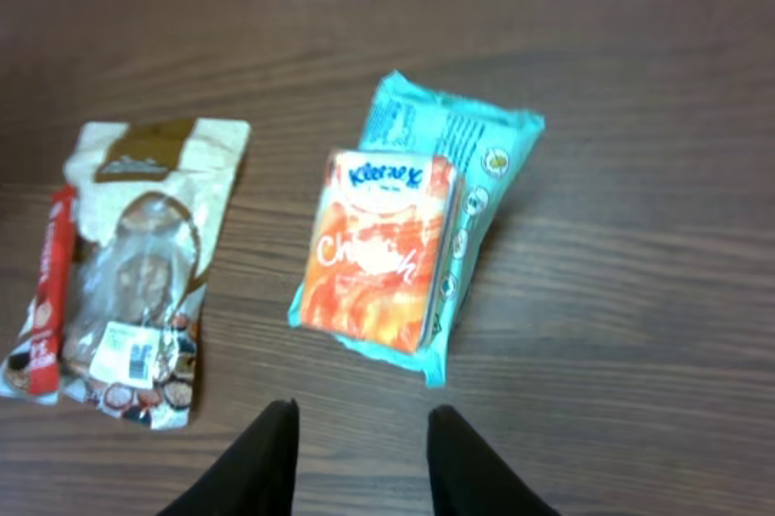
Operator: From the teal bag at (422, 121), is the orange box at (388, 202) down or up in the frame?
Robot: Down.
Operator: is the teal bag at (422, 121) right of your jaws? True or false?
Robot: True.
